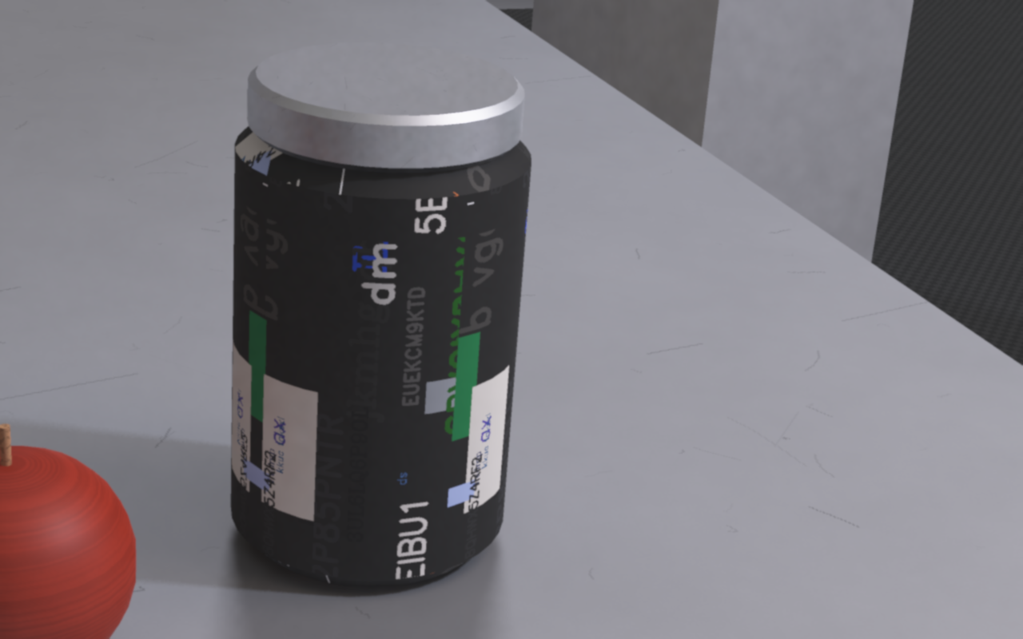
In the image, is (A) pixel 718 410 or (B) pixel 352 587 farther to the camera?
(A) pixel 718 410

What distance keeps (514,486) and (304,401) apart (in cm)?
10.6

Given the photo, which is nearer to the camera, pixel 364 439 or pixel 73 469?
pixel 73 469

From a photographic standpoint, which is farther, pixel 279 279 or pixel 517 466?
pixel 517 466

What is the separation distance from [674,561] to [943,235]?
10.344 feet

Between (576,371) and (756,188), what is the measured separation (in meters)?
0.236

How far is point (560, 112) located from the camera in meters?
0.931

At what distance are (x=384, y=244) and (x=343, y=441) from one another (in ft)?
0.186

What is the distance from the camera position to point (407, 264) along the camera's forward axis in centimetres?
45.3

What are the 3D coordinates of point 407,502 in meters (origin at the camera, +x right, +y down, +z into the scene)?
(-0.028, 0.049, 0.481)

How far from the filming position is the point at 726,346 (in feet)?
2.188

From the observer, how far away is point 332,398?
18.41 inches

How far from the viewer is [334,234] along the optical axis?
17.71 inches

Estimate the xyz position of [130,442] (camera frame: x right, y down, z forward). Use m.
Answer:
(-0.120, 0.039, 0.564)

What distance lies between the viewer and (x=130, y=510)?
525 mm

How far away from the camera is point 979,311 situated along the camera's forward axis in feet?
10.498

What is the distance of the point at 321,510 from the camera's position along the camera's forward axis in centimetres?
48.1
